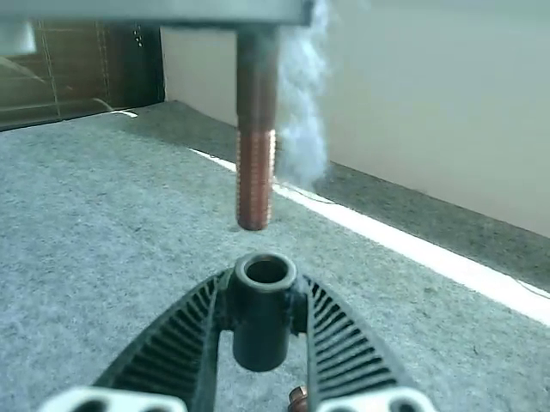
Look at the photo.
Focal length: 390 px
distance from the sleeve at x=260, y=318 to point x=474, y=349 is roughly two hundred thirty-three millimetres
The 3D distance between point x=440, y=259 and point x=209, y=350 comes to three hundred twenty-six millimetres.
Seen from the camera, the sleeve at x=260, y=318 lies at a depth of one hundred twelve millimetres.
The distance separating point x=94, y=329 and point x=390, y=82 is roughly four hundred six millimetres.
